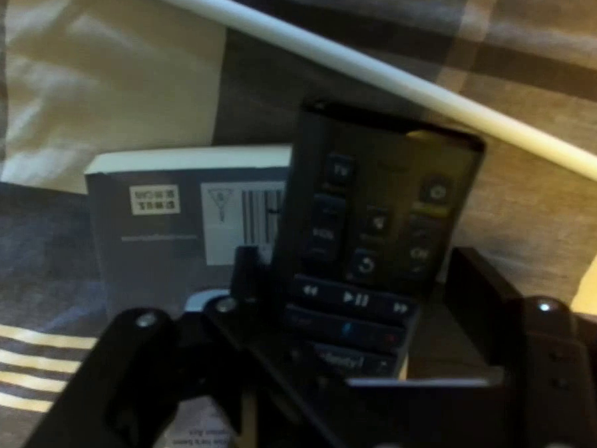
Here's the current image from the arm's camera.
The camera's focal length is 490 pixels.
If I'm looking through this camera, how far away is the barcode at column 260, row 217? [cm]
15.8 centimeters.
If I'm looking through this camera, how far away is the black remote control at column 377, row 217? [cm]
13.7 centimeters.
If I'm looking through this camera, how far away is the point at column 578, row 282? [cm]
18.7 centimeters.
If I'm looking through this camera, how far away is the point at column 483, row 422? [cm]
8.9 centimeters.
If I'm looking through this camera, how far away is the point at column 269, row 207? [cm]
15.7 centimeters.
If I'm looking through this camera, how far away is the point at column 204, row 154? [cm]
16.0 centimeters.
